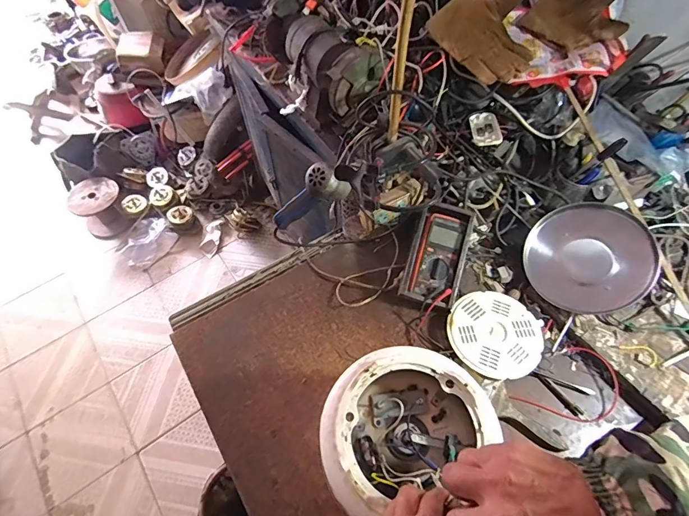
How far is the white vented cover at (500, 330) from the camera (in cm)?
75.7
